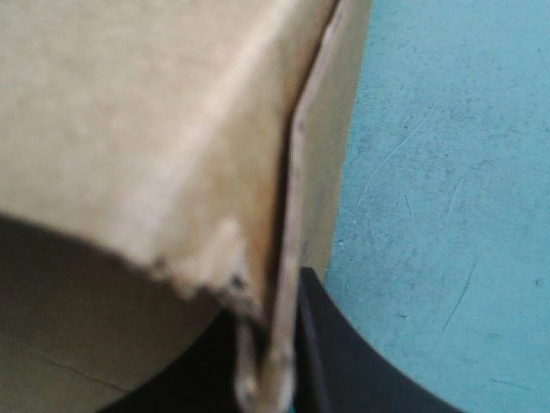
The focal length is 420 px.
From the camera's viewpoint, the farther of the point at (x=223, y=348) and the point at (x=540, y=108) is the point at (x=540, y=108).
The picture puts the point at (x=495, y=231) at a depth of 241 millimetres.
The estimated depth of the point at (x=380, y=252) from the camera is 239 millimetres.
Along the camera's viewing axis, the point at (x=491, y=201) is 250 millimetres out.
